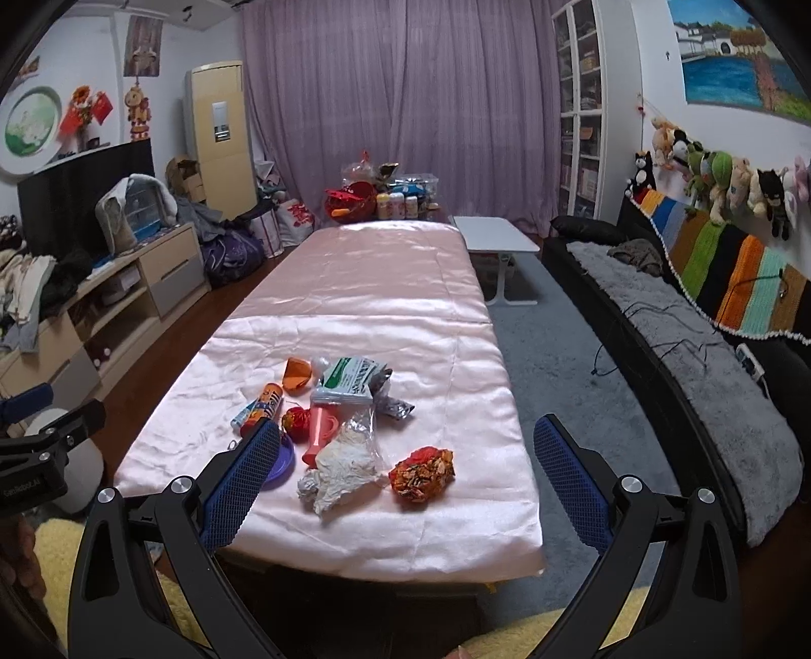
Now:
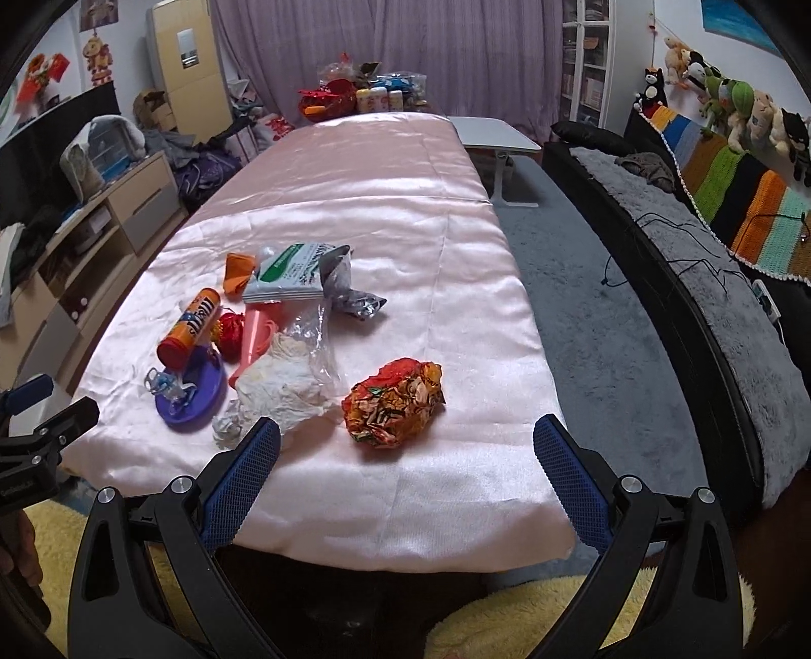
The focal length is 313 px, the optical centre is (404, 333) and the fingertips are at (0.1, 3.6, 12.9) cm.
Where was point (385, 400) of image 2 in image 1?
[419, 471]
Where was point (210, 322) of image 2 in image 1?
[278, 411]
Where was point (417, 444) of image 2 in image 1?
[436, 500]
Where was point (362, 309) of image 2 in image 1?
[397, 412]
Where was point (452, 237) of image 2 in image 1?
[460, 356]
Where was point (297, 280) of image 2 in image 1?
[351, 388]
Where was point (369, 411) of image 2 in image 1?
[409, 478]
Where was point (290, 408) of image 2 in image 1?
[356, 475]
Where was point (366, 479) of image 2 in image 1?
[403, 521]
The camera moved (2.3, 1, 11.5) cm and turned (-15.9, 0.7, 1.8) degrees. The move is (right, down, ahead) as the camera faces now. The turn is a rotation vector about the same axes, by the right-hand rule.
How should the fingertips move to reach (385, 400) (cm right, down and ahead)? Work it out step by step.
Same point in image 1: (419, 471)
Lens distortion: small
Corrected for the turn = (419, 471) rotated by (15.9, -0.7, -1.8) degrees = (417, 376)
Disparity in x = 417 - 385 = 32 px
Pixels from centre = 417 - 404 = 13 px
Depth = (focal length * move right - pixels from centre * move ahead) / disparity = (313 * 2.3 - 13 * 11.5) / 32 = (719.9 - 149.5) / 32 = 570.4 / 32 = 17.8 cm
Right of the camera = (x - centre x) * depth / focal length = (385 - 404) * 17.8 / 313 = -1.1 cm
Down from the camera = (y - centre y) * depth / focal length = (400 - 333) * 17.8 / 313 = 3.8 cm
From the fingertips = (right, down, depth) - fingertips = (-1.1, 3.8, 17.8) - (0.1, 3.6, 12.9) = (-1.2, 0.2, 4.9) cm
Would closing now pinch that exact spot? no
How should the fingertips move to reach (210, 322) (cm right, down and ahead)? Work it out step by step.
Same point in image 1: (278, 411)
Lens distortion: too large to triangulate
Depth: about 26.1 cm
Right of the camera: about -18.8 cm
Down from the camera: about -1.1 cm
From the fingertips = (right, down, depth) - fingertips = (-18.8, -1.1, 26.1) - (0.1, 3.6, 12.9) = (-18.9, -4.7, 13.2) cm
Would closing now pinch that exact spot? no
